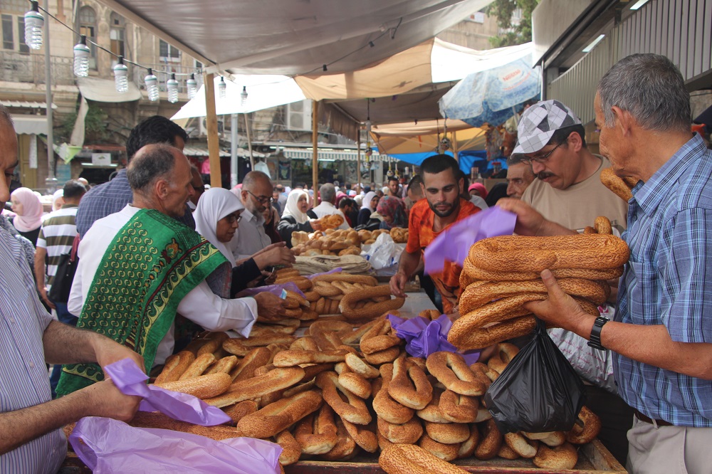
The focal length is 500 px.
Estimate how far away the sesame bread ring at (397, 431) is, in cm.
166.9
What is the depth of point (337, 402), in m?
1.885
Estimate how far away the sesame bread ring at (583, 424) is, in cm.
170.8
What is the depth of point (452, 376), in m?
1.890
